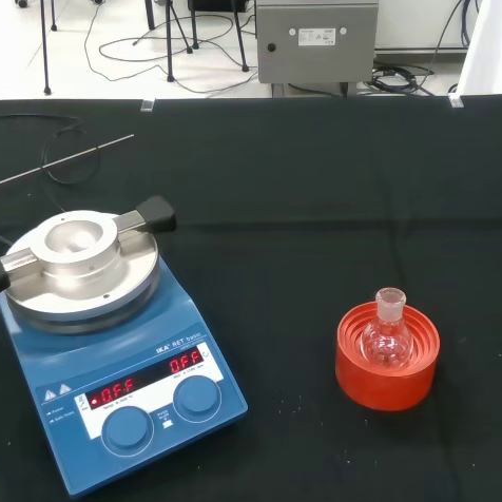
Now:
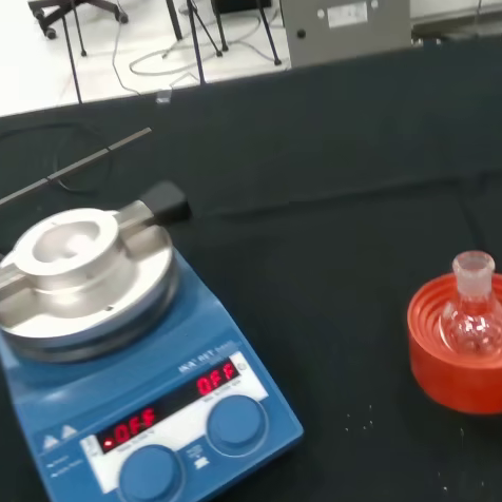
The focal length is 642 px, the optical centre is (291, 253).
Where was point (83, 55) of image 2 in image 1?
[53, 29]
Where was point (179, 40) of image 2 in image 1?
[151, 30]
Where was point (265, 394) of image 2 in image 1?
[221, 377]
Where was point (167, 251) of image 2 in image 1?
[153, 254]
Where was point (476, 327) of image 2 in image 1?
[387, 344]
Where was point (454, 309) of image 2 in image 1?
[372, 329]
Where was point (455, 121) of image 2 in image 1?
[396, 171]
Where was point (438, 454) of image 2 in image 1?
[346, 436]
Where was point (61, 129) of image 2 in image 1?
[52, 122]
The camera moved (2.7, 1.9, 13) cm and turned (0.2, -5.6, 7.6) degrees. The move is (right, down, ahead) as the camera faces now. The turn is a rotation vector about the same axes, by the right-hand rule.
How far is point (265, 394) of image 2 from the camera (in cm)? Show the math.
Match in image 1: (221, 377)
Lens distortion: small
With the camera's turn undone = (221, 377) rotated by (-0.2, 5.6, -7.6) degrees = (301, 383)
Shift in x = 301 − 265 = 36 px
Pixels from centre = 301 − 291 = 10 px
Depth = (focal length × move right − pixels from centre × move ahead) / shift = (642 × 2.7 − 10 × 13) / 36 = (1733.4 − 130) / 36 = 1603.4 / 36 = 44.5 cm
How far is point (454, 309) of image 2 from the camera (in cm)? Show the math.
Match in image 1: (372, 329)
Lens distortion: small
With the camera's turn undone = (372, 329) rotated by (-0.2, 5.6, -7.6) degrees = (446, 317)
Shift in x = 446 − 454 = -8 px, too small to triangulate
Depth ≈ 45.9 cm
